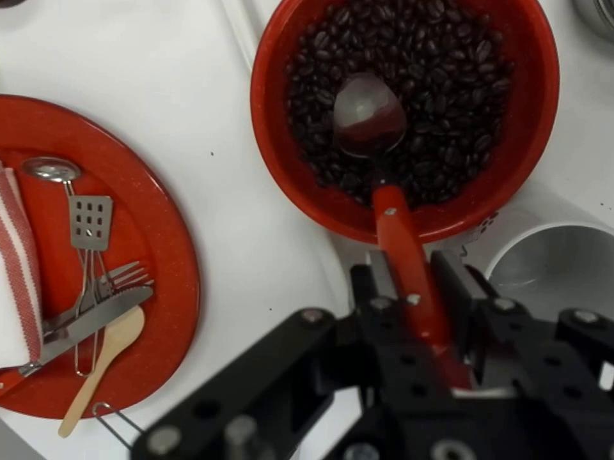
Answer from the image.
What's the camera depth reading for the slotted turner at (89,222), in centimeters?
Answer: 35.4
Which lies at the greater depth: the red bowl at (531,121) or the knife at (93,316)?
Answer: knife
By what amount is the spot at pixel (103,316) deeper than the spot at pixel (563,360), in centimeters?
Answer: 26.9
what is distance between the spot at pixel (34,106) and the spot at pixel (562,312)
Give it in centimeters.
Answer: 33.2
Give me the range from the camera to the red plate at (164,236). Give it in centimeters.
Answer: 33.9
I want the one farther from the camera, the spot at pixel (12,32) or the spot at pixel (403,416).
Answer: spot at pixel (12,32)
